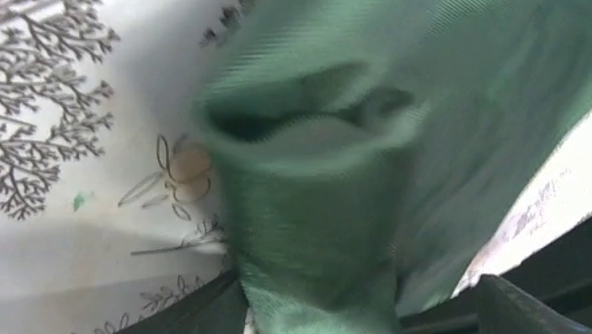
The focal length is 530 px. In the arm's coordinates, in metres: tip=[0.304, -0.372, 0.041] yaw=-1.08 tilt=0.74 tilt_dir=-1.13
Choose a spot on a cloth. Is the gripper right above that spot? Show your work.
Cloth: at (429, 47)
Going straight down, the gripper lands at: (352, 278)
Error right in the image ≈ 0.029 m
Error up in the image ≈ 0.059 m
Image right, in the arm's axes = (cos(yaw), sin(yaw)) = (cos(-1.08), sin(-1.08)) = (0.471, -0.882)
Image up, in the arm's axes = (-sin(yaw), cos(yaw)) = (0.882, 0.471)
Move = error right · image right + error up · image up = 0.029 · (0.471, -0.882) + 0.059 · (0.882, 0.471) = (0.066, 0.002) m
Target = tip + move = (0.304, -0.372) + (0.066, 0.002) = (0.370, -0.370) m
Distance to move = √(0.066² + 0.002²) = 0.066 m
Lined up (within 0.02 m)? 0.066 ≥ 0.02, so no
